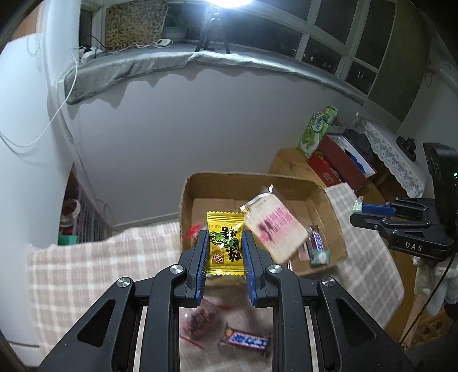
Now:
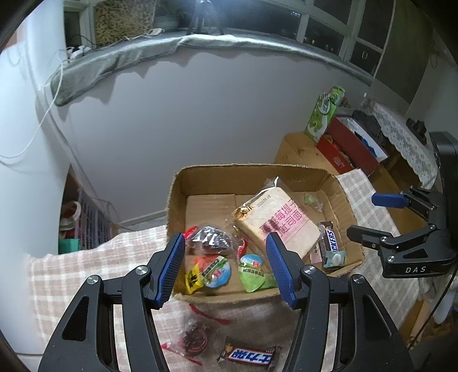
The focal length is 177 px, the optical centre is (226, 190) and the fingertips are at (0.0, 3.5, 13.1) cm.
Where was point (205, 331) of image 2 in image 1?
[208, 316]
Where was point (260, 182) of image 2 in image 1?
[257, 189]
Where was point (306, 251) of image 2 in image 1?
[295, 248]
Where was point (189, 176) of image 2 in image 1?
[197, 180]
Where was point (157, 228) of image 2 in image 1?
[165, 224]
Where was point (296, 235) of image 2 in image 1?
[287, 234]
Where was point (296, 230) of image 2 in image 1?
[287, 230]
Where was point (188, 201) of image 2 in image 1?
[194, 203]
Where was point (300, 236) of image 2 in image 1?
[290, 235]
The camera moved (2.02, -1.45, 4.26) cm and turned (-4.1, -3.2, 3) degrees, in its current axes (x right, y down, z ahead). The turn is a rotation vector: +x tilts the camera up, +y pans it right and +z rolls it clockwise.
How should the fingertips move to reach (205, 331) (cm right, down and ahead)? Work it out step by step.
Same point in image 1: (208, 316)
Lens distortion: too large to triangulate
Depth by eye ~ 15.4 cm
Right of the camera ~ -2.4 cm
Down from the camera ~ 16.3 cm
Offset = (right, down, depth) - fingertips = (-2.4, 16.3, 15.4) - (0.0, 3.5, 13.1) = (-2.4, 12.8, 2.3) cm
Between the fingers? no
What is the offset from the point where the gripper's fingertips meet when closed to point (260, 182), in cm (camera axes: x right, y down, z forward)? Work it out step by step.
Same point in image 1: (257, 189)
Lens distortion: small
Corrected for the turn = (257, 189) rotated by (4.1, 3.2, -3) degrees = (267, 174)
Disparity in y = 174 - 182 = -8 px, too small to triangulate
Depth by eye ~ 27.2 cm
Right of the camera ~ 5.4 cm
Down from the camera ~ -1.3 cm
Offset = (right, down, depth) - fingertips = (5.4, -1.3, 27.2) - (0.0, 3.5, 13.1) = (5.4, -4.8, 14.1) cm
Between the fingers? no
